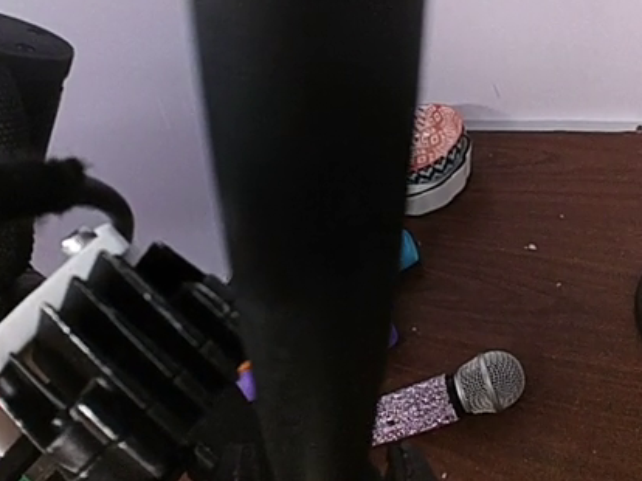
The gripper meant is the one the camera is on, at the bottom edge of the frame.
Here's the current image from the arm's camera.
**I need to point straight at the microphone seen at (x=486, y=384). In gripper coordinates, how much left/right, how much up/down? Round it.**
Right: 0.13 meters; down: 0.20 meters.

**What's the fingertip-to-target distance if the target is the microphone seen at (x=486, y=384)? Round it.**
Approx. 0.32 meters.

